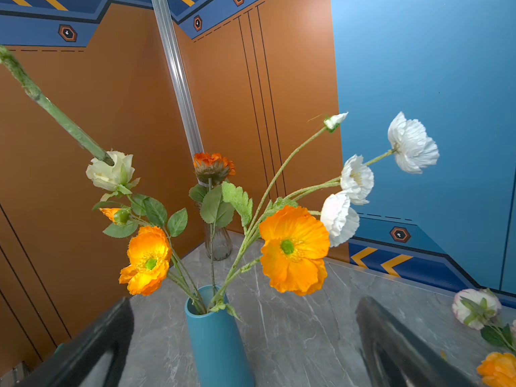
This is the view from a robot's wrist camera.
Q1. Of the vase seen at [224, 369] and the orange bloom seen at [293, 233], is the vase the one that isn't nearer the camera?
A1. Yes.

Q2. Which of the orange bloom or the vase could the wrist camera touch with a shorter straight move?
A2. The orange bloom.

